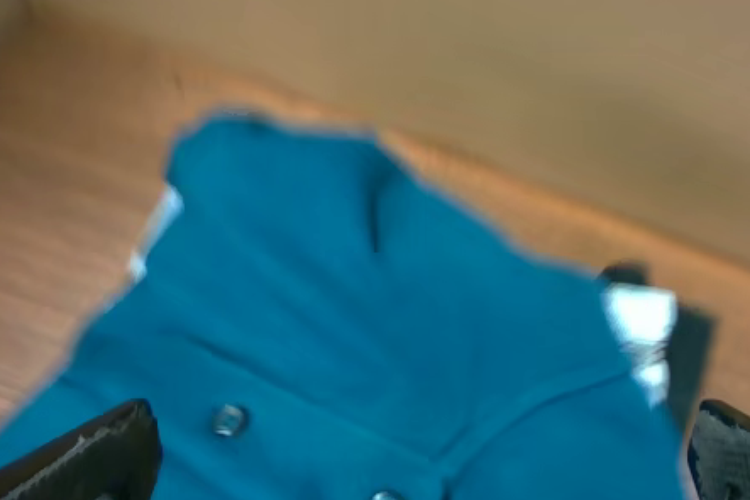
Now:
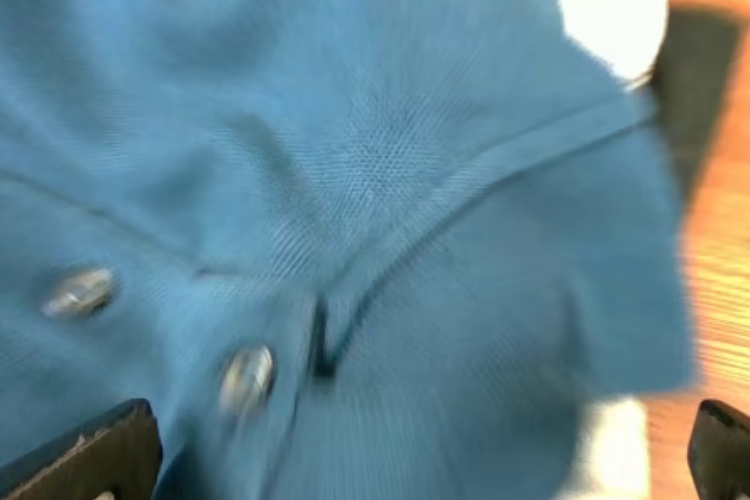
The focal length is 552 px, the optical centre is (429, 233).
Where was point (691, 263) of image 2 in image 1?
hidden
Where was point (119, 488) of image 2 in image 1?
on the gripper
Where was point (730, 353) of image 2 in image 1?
out of view
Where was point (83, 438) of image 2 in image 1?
on the gripper
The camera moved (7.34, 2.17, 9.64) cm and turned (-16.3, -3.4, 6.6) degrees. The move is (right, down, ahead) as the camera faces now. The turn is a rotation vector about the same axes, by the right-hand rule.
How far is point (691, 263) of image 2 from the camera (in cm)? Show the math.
In image 1: hidden, so can't triangulate
Depth by eye ≈ 22.5 cm
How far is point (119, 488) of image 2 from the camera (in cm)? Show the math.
In image 1: it moves with the camera, so can't triangulate
Depth by eye ≈ 8.4 cm
